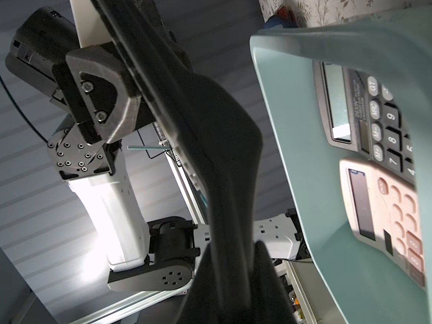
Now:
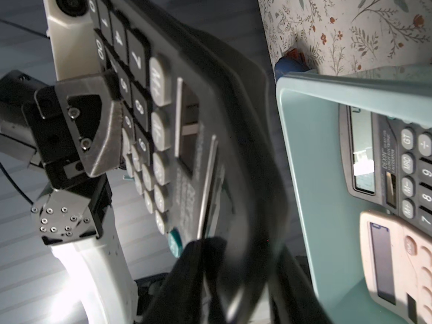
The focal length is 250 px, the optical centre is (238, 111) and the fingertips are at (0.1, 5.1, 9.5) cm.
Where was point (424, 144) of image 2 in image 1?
[384, 89]
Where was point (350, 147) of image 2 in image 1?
[326, 99]
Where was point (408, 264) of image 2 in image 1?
[382, 203]
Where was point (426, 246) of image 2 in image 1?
[395, 185]
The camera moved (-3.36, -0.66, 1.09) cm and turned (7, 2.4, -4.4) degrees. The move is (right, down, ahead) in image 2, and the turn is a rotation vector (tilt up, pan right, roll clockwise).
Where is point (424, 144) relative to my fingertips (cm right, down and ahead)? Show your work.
Same point in image 1: (384, 89)
Lens distortion: small
With the camera's turn undone = (384, 89) rotated by (-7, -2.4, 4.4) degrees = (370, 130)
Parallax in x = 370 − 424 = -54 px
Pixels from centre = 370 − 238 = 132 px
Depth = (focal length × move right − pixels from centre × move ahead) ÷ parallax = (250 × (-3.36) − 132 × 1.09) ÷ (-54) = (-840 − 143.88) ÷ (-54) = -983.88 ÷ (-54) = 18.2 cm
Right of the camera ≈ 13.6 cm
Down from the camera ≈ 2.2 cm
From the fingertips = (right, down, depth) − fingertips = (13.6, 2.2, 18.2) − (0.1, 5.1, 9.5) = (13.5, -2.9, 8.7) cm
Between the fingers? no
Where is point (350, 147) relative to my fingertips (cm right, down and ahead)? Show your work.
Same point in image 1: (326, 99)
Lens distortion: small
With the camera's turn undone = (326, 99) rotated by (-7, -2.4, 4.4) degrees = (314, 136)
Parallax in x = 314 − 350 = -36 px
Pixels from centre = 314 − 238 = 76 px
Depth = (focal length × move right − pixels from centre × move ahead) ÷ parallax = (250 × (-3.36) − 76 × 1.09) ÷ (-36) = (-840 − 82.84) ÷ (-36) = -922.84 ÷ (-36) = 25.6 cm
Right of the camera ≈ 11.5 cm
Down from the camera ≈ 3.4 cm
From the fingertips = (right, down, depth) − fingertips = (11.5, 3.4, 25.6) − (0.1, 5.1, 9.5) = (11.4, -1.7, 16.1) cm
Between the fingers? no
